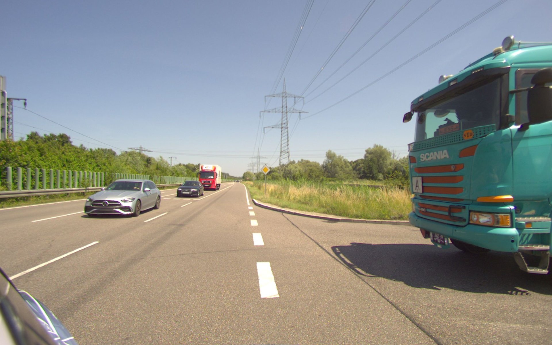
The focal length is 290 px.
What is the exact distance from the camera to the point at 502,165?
372 cm

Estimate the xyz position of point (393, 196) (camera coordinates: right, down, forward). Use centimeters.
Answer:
(534, 108, 1258)

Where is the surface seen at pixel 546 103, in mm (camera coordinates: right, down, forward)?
(3864, -932, 4029)

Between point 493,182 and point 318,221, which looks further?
point 318,221

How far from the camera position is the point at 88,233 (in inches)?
312

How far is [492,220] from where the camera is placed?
397 centimetres

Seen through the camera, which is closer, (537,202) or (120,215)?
(537,202)

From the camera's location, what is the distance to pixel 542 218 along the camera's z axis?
11.9 ft

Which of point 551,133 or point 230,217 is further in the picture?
point 230,217

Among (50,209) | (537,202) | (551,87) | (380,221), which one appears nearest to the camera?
(551,87)

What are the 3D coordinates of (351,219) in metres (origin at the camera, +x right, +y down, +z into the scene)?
(3.11, 1.83, 11.18)

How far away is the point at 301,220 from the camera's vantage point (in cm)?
1138

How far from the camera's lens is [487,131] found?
383 cm

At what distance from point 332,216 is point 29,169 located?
20.5 meters

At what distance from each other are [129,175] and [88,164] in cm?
571

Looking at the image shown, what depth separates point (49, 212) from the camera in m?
12.6

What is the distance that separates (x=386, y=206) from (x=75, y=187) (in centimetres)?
2087

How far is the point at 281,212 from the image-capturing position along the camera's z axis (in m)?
14.2

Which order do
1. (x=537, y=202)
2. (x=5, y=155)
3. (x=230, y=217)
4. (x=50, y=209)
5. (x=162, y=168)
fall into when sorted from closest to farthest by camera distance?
(x=537, y=202) → (x=230, y=217) → (x=50, y=209) → (x=5, y=155) → (x=162, y=168)

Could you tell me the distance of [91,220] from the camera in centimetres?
1021

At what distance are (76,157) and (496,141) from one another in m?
30.3

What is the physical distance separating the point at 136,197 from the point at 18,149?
13.1m

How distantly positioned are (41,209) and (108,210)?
193 inches
